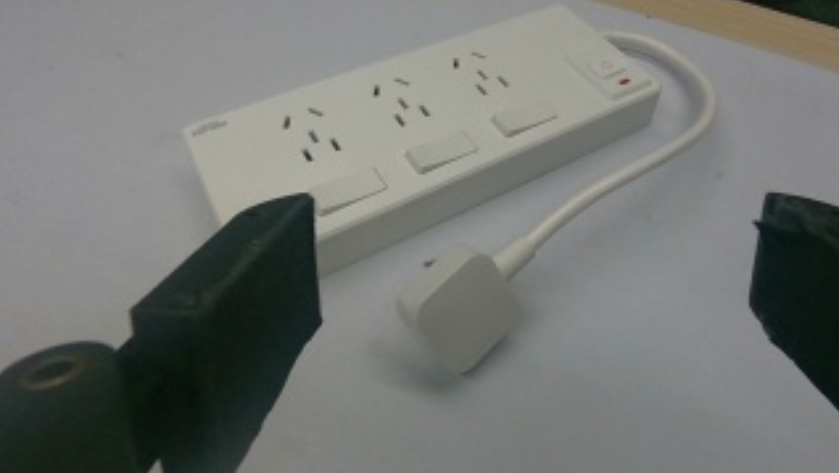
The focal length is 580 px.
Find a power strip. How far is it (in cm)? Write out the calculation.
Position in the image: (418, 133)
Edges: (218, 211), (639, 71)
Apparent size = sqrt((639 - 218)^2 + (211 - 71)^2) = 444 px
Real size ≈ 20.6 cm
Distance from the camera = focal length * real size / apparent size = 580 * 20.6 / 444 = 26.9 cm
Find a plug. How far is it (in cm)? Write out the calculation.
Position in the image: (457, 305)
Edges: (423, 343), (497, 268)
Apparent size = sqrt((497 - 423)^2 + (343 - 268)^2) = 105 px
Real size ≈ 3.6 cm
Distance from the camera = focal length * real size / apparent size = 580 * 3.6 / 105 = 19.9 cm
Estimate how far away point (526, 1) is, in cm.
37.8
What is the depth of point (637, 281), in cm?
24.2
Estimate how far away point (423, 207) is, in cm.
24.0
